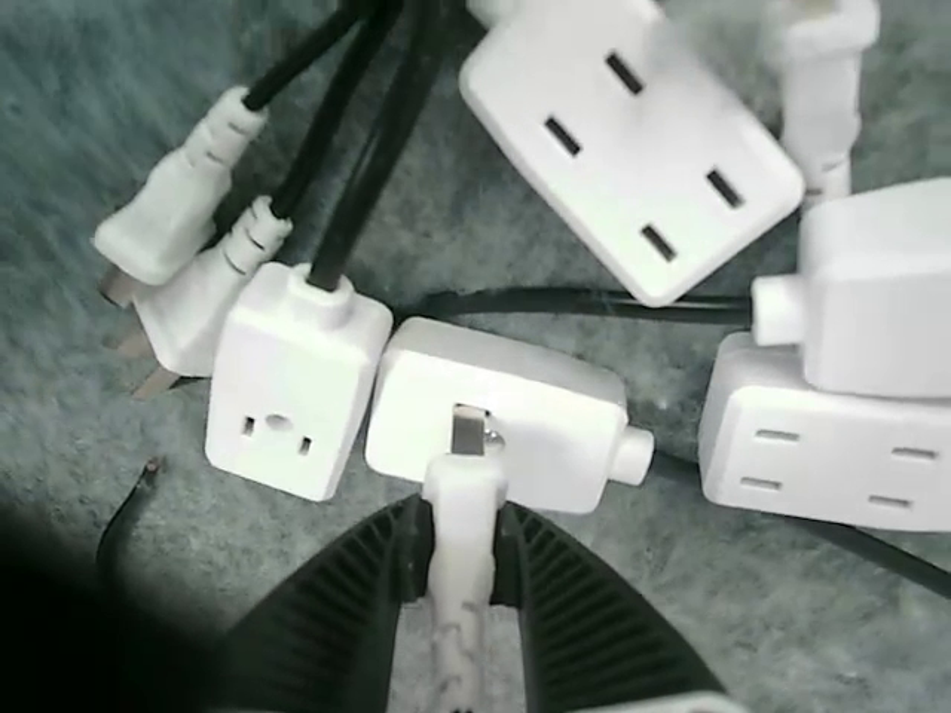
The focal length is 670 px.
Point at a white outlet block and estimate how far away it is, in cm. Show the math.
Position in the image: (513, 421)
Opposite edges: (375, 389), (652, 453)
Size in pixels = √((652 - 375)² + (453 - 389)²) = 284 px
Real size ≈ 6.1 cm
Distance from the camera = focal length × real size / size in pixels = 670 × 6.1 / 284 = 14.4 cm
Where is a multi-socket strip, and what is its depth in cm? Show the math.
Position in the image: (632, 141)
Opposite edges: (547, 201), (703, 65)
Size in pixels = √((703 - 547)² + (201 - 65)²) = 207 px
Real size ≈ 3.3 cm
Distance from the camera = focal length × real size / size in pixels = 670 × 3.3 / 207 = 10.7 cm
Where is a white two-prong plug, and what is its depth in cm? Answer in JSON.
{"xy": [458, 554], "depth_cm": 11.6}
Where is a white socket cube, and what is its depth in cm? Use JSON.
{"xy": [290, 389], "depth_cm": 13.8}
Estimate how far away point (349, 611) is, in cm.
9.2
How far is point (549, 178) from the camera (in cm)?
11.7
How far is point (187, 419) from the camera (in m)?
0.18
